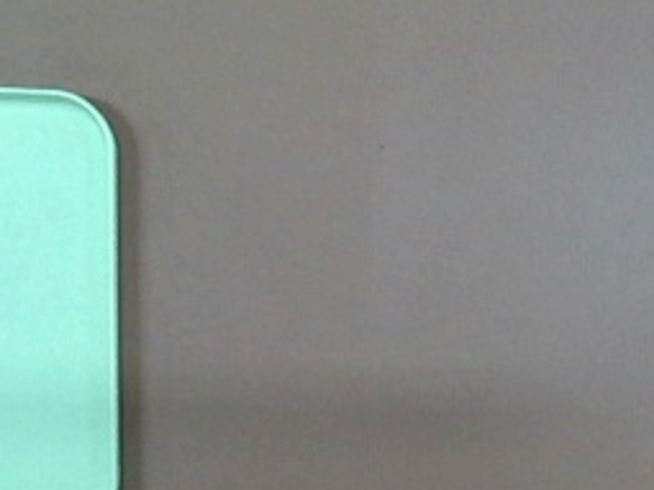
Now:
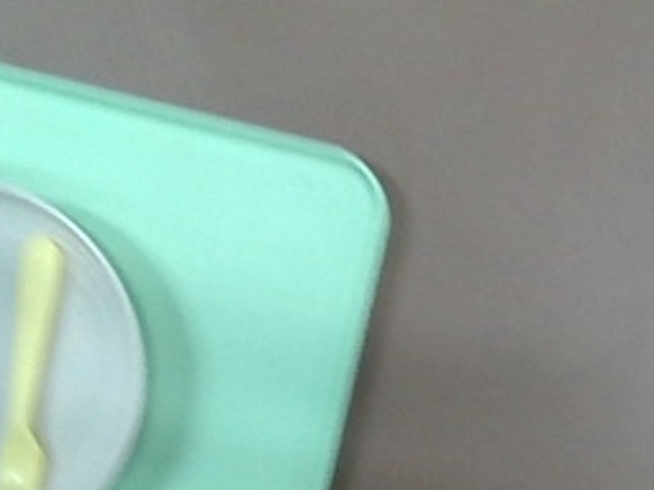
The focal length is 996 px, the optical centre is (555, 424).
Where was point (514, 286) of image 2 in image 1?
[241, 178]
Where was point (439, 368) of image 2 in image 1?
[194, 265]
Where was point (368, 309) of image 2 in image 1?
[120, 226]
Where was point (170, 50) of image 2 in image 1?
out of view
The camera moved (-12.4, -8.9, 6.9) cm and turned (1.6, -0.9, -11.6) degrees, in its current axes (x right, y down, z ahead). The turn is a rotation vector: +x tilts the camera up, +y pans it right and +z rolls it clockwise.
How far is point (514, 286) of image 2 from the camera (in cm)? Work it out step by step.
Match in image 1: (241, 178)
Lens distortion: small
Without the rotation = (241, 178) rotated by (-1.6, 0.9, 11.6) degrees = (313, 152)
Parallax in x = 313 - 514 = -201 px
Pixels from centre = 313 - 555 = -242 px
Depth = (focal length * move right - pixels from centre * move ahead) / parallax = (996 * (-12.4) - (-242) * 6.9) / (-201) = (-12350.4 - (-1669.8)) / (-201) = -10680.6 / (-201) = 53.1 cm
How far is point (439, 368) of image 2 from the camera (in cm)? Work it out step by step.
Match in image 1: (194, 265)
Lens distortion: small
Without the rotation = (194, 265) rotated by (-1.6, 0.9, 11.6) degrees = (249, 227)
Parallax in x = 249 - 439 = -190 px
Pixels from centre = 249 - 555 = -306 px
Depth = (focal length * move right - pixels from centre * move ahead) / parallax = (996 * (-12.4) - (-306) * 6.9) / (-190) = (-12350.4 - (-2111.4)) / (-190) = -10239 / (-190) = 53.9 cm
